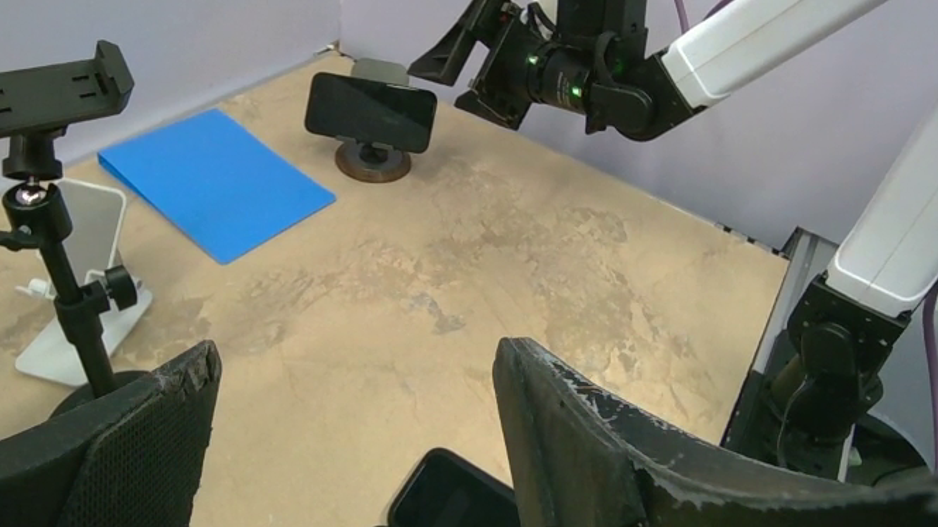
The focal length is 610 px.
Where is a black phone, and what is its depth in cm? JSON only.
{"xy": [373, 112], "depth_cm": 68.1}
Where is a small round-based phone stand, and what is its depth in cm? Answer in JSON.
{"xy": [368, 164], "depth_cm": 72.9}
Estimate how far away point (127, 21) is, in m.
0.69
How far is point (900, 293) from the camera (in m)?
0.41
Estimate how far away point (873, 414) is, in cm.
53.9
